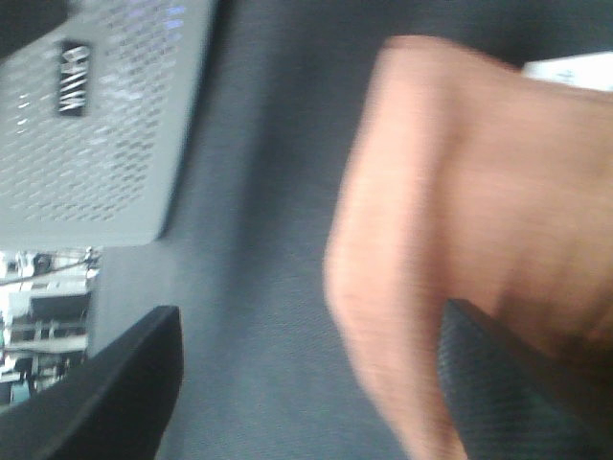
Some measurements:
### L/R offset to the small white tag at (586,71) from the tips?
My estimate is 7.9 cm to the right.

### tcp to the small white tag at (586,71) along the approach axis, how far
Roughly 3.8 cm ahead of the tips.

